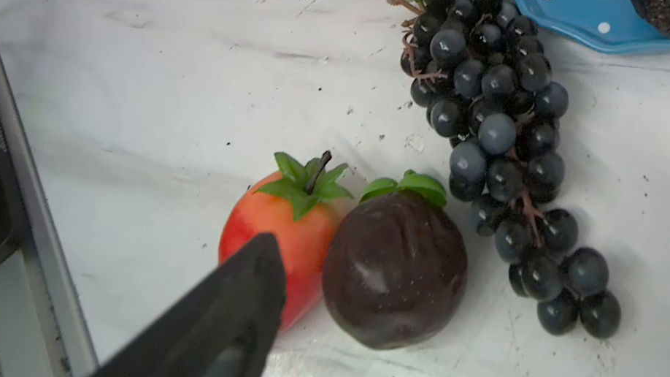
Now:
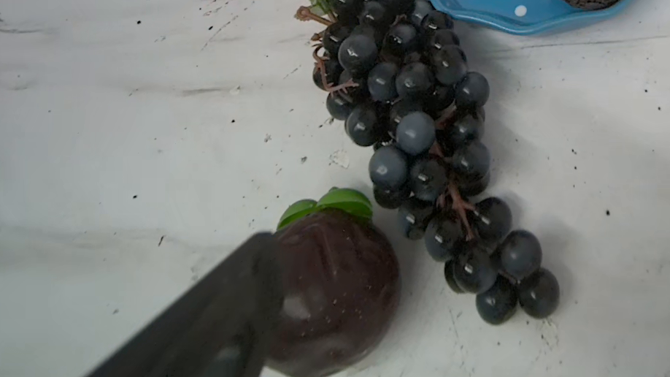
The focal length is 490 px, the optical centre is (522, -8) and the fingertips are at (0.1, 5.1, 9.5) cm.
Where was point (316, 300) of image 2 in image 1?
[394, 277]
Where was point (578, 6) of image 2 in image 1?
[667, 33]
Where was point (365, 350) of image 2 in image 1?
[430, 332]
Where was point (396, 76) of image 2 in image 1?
[482, 75]
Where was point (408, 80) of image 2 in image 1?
[494, 81]
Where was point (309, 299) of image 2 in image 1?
[389, 275]
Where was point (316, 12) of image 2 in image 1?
out of view
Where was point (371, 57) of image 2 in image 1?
[460, 53]
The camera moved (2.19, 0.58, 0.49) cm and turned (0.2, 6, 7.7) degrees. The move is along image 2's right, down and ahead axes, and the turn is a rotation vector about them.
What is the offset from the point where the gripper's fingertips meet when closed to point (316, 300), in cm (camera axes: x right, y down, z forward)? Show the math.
Match in image 1: (394, 277)
Lens distortion: small
Without the rotation = (394, 277) rotated by (-0.2, -6, -7.7) degrees = (379, 306)
Shift in x = 379 - 316 = 63 px
Pixels from centre = 379 - 522 = -143 px
Depth = (focal length × move right - pixels from centre × move ahead) / shift = (490 × 2.19 - (-143) × 0.49) / 63 = (1073.1 - (-70.07)) / 63 = 1143.17 / 63 = 18.1 cm
Right of the camera ≈ -7.6 cm
Down from the camera ≈ 10.6 cm
From the fingertips = (right, down, depth) - fingertips = (-7.6, 10.6, 18.1) - (0.1, 5.1, 9.5) = (-7.7, 5.5, 8.6) cm
Would closing now pinch that exact spot? no
